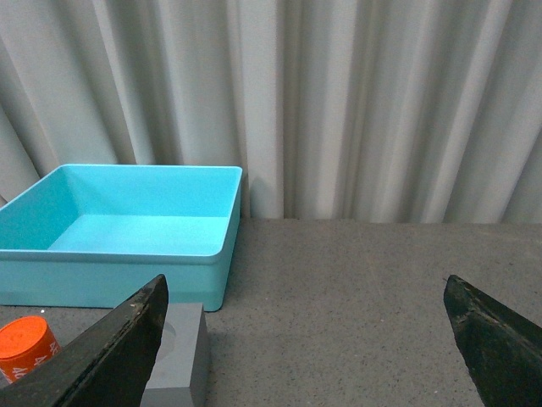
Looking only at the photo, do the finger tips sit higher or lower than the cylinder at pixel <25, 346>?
The finger tips are higher in the photo.
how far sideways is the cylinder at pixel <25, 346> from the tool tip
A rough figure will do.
My estimate is 22cm to the left.
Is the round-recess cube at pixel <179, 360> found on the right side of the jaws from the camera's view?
No.
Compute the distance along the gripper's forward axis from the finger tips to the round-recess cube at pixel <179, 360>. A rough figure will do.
11cm forward.
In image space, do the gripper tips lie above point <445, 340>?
Yes.
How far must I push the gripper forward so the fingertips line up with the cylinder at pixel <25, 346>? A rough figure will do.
Still 12cm.
